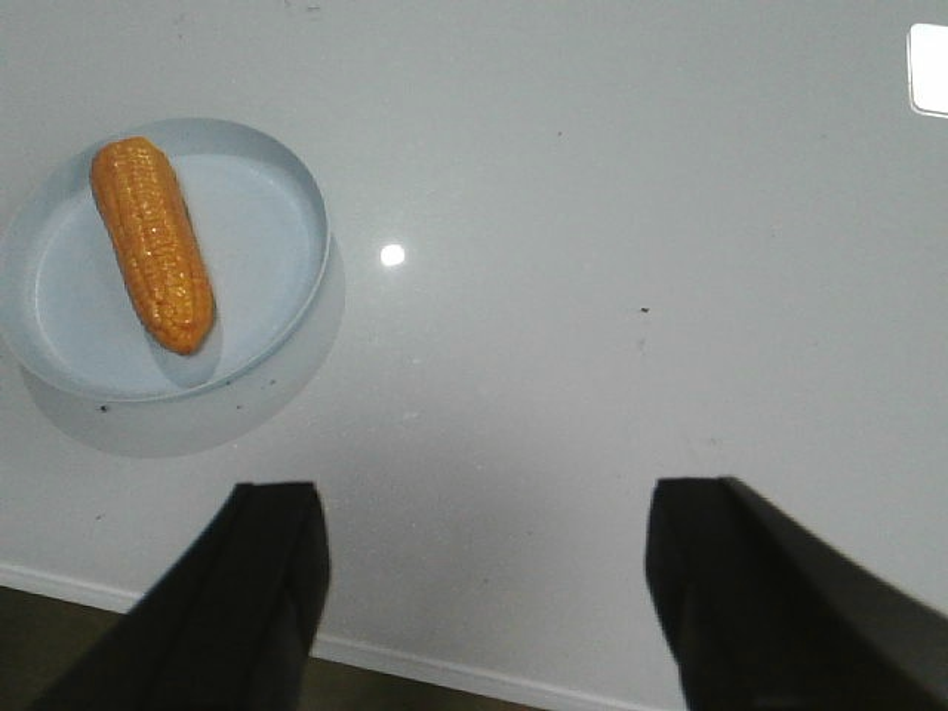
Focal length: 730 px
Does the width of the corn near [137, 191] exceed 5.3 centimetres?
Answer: No.
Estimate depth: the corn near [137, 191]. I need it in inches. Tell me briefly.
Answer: The estimated depth of the corn near [137, 191] from the camera is 15.6 inches.
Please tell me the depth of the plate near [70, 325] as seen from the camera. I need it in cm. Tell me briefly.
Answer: The estimated depth of the plate near [70, 325] from the camera is 41.0 centimetres.
